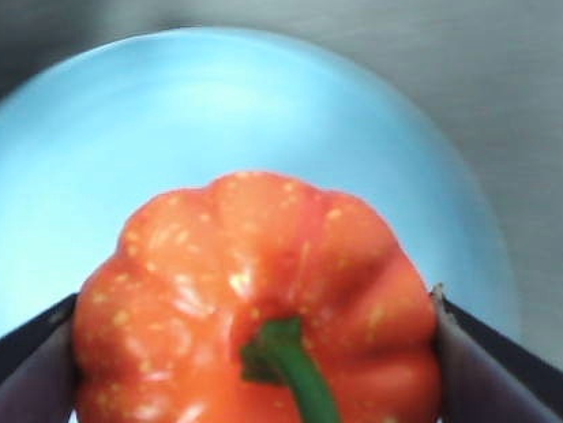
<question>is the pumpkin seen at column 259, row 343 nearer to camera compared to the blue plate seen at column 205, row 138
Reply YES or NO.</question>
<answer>YES.</answer>
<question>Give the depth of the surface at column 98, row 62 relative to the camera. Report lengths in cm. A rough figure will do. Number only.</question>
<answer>22</answer>
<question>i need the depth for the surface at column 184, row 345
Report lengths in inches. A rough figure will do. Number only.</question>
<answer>4</answer>
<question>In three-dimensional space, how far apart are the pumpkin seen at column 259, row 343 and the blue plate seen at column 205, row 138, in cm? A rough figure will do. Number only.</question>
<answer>15</answer>
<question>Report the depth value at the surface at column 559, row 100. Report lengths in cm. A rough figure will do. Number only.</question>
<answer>26</answer>
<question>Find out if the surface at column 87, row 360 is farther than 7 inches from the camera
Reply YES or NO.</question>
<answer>NO.</answer>
